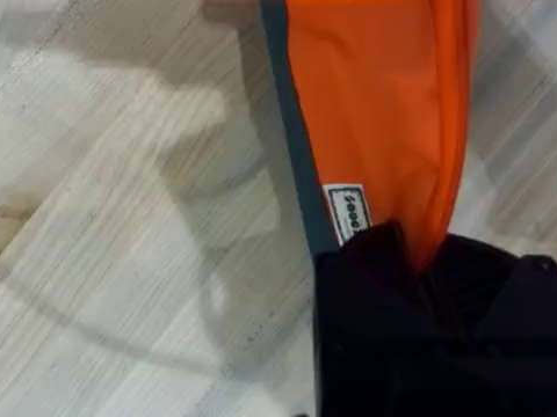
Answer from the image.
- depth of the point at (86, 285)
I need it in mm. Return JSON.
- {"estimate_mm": 235}
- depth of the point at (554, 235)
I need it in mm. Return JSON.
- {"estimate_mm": 301}
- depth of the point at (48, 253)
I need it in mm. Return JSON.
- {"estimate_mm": 226}
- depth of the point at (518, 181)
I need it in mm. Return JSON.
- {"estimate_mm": 283}
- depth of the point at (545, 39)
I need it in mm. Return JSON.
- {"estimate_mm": 262}
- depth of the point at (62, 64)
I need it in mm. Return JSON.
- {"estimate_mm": 208}
